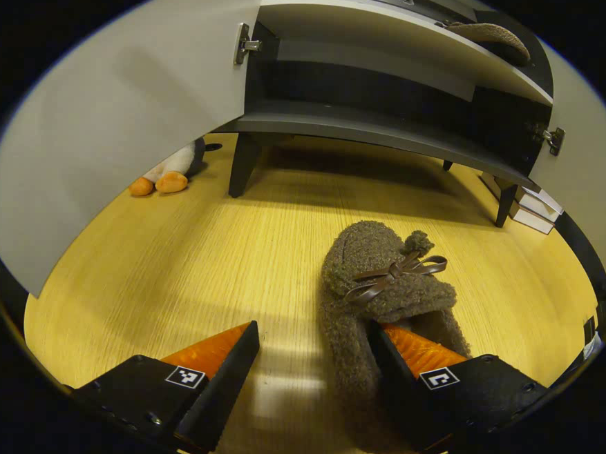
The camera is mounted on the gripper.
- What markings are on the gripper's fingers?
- They have square black-and-white coded markers.
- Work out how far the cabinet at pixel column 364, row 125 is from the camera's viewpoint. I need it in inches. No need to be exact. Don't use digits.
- eleven inches
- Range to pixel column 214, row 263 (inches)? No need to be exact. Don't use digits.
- eight inches
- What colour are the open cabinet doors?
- The open cabinet doors are white or light grey.
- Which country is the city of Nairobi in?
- Nairobi is in Kenya.
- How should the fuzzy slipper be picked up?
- Pinch its soft side gently
